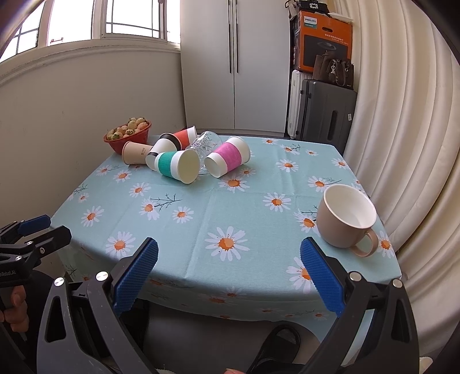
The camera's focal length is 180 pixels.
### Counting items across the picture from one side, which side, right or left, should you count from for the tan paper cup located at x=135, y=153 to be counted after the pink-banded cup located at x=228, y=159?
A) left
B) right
B

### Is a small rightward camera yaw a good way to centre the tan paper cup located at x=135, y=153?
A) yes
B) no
B

